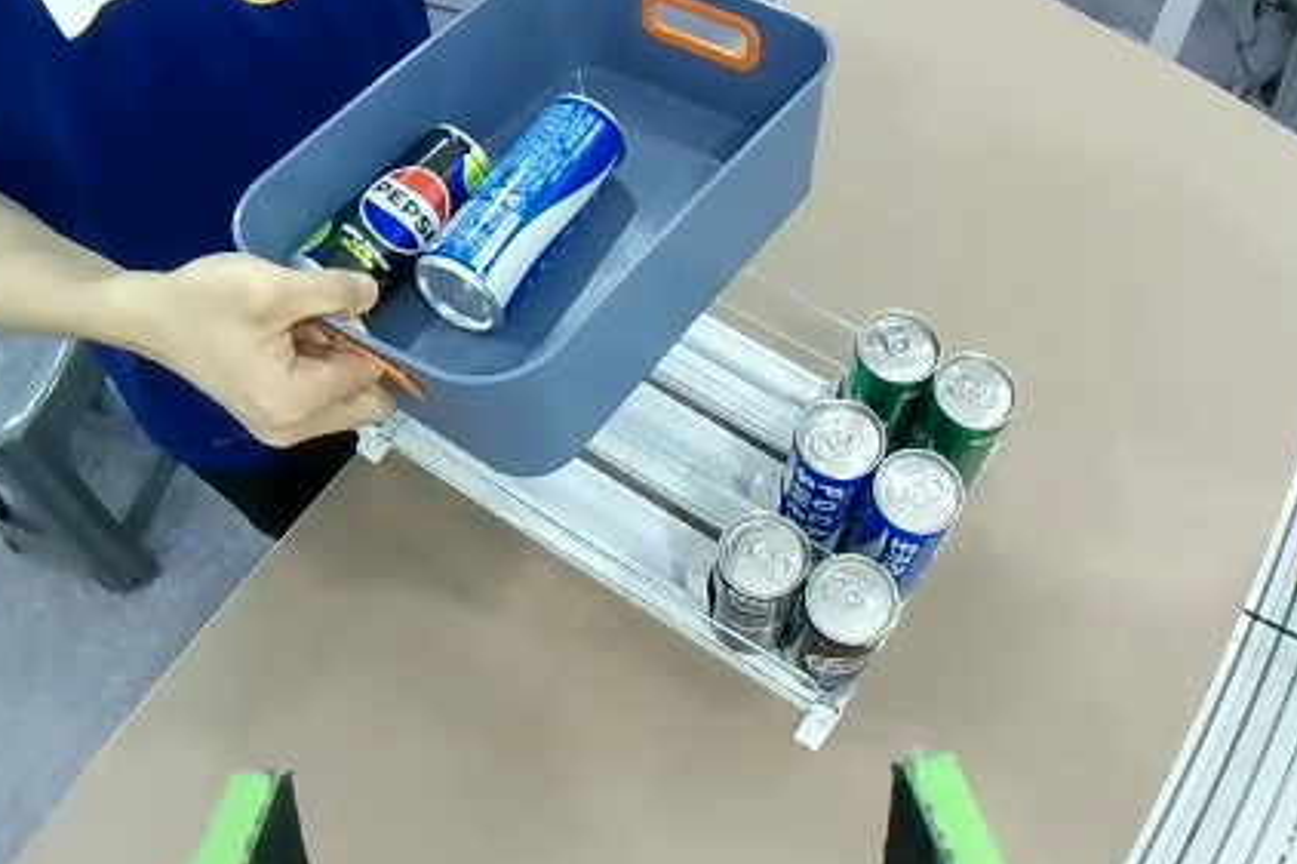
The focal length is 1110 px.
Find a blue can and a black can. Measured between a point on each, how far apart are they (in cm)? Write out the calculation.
Blue can: at (524, 204), depth ≈ 53.4 cm
Black can: at (401, 210), depth ≈ 54.0 cm
Offset in the image plane ≈ 6.2 cm
Depth offset = 54.0 − 53.4 = 0.6 cm
Distance = √(offset in the image plane² + depth offset²) = √(6.2² + 0.6²) = 6.2 cm
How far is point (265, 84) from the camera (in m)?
0.62
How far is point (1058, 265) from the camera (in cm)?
83.0
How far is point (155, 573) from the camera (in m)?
1.68
